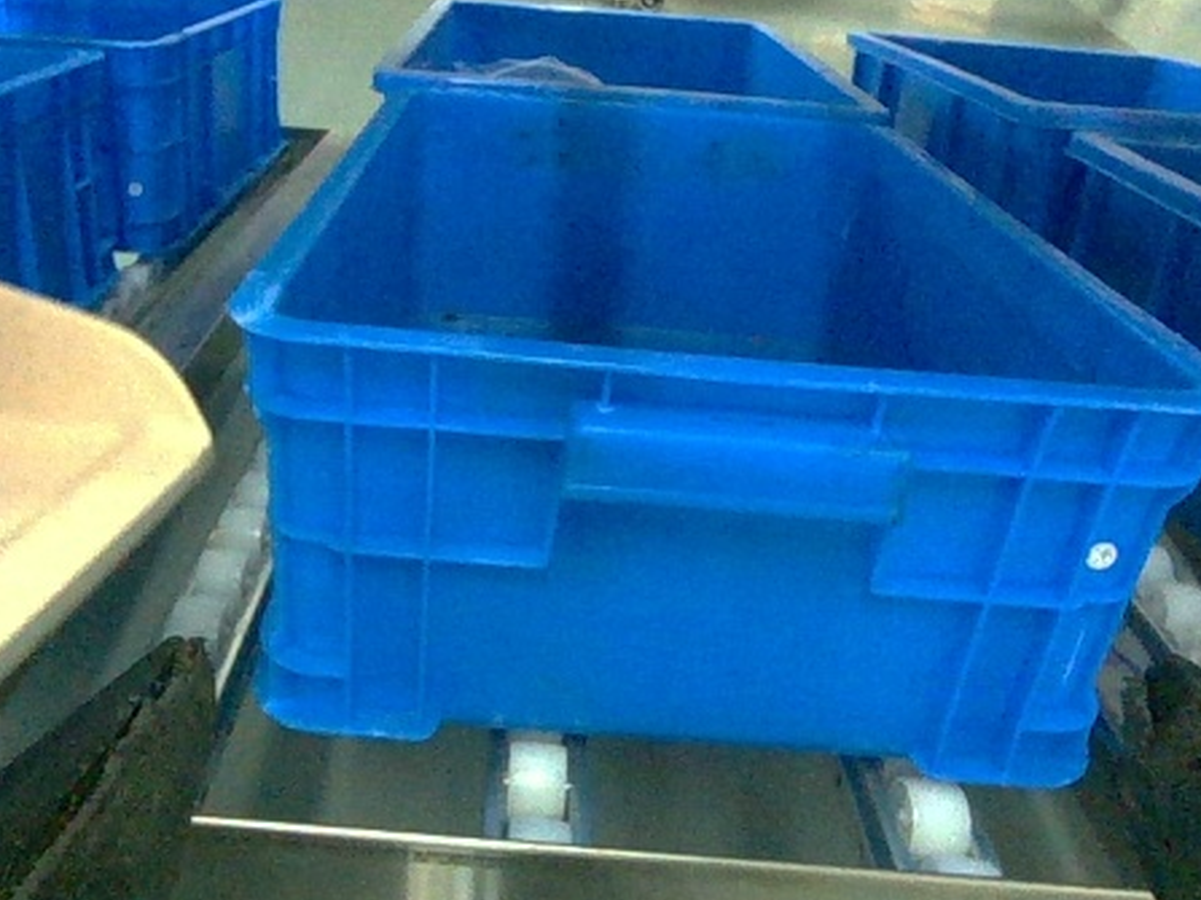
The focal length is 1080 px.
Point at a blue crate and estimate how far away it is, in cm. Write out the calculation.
Position in the image: (699, 425)
Opposite edges: (257, 400), (1200, 470)
Apparent size = √((1200 − 257)² + (470 − 400)²) = 946 px
Actual size ≈ 29.4 cm
Distance = focal length × actual size / apparent size = 1080 × 29.4 / 946 = 33.6 cm
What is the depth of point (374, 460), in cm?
33.1
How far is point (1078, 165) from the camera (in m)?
0.763
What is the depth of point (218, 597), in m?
0.403
